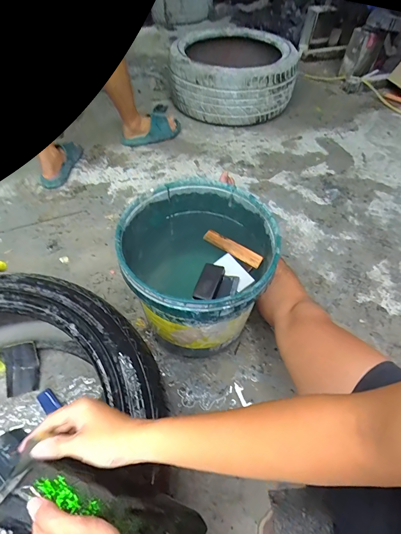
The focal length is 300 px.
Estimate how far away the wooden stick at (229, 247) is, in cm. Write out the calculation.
Edge pixels: (205, 233), (261, 264)
Actual size ≈ 13.6 cm
Size in the image = √((261 - 205)² + (264 - 233)²) = 64 px
Depth = focal length × actual size / size in the image = 300 × 13.6 / 64 = 63.8 cm
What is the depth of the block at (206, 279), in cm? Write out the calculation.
Edge pixels: (216, 265), (201, 299)
Actual size ≈ 7.3 cm
Size in the image = √((216 - 201)² + (299 - 265)²) = 37 px
Depth = focal length × actual size / size in the image = 300 × 7.3 / 37 = 59.2 cm
